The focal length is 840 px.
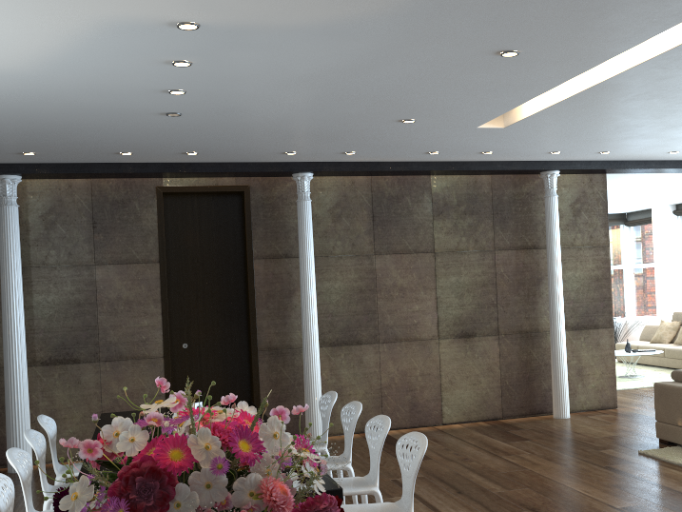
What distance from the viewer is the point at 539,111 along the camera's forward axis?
6.82 meters

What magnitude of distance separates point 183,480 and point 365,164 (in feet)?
25.5

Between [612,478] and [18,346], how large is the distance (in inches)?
223

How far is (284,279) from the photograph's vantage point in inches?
367

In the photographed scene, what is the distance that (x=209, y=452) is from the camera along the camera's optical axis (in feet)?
4.61

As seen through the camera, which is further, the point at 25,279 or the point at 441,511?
the point at 25,279

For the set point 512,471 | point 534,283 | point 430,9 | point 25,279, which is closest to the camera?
point 430,9

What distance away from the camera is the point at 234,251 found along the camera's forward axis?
31.0ft

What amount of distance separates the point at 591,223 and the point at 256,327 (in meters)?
4.27

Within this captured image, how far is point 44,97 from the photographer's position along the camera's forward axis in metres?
5.75

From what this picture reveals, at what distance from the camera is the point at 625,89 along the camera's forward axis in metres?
6.14

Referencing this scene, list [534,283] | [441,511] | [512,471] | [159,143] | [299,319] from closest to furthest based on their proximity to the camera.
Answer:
[441,511]
[512,471]
[159,143]
[299,319]
[534,283]

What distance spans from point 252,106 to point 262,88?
52 cm

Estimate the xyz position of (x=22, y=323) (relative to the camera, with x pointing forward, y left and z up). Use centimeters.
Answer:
(845, 312, -66)

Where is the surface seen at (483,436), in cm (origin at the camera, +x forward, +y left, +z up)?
(883, -151, -191)

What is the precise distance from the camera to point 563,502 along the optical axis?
19.7 ft

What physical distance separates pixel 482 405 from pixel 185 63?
20.1ft

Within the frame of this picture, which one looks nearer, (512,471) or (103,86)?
(103,86)

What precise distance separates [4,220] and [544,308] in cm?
602

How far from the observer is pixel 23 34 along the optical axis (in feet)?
14.5

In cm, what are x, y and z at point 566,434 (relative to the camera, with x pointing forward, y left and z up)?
(867, -236, -187)

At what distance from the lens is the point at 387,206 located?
9.63 m

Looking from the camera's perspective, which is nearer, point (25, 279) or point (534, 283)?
point (25, 279)
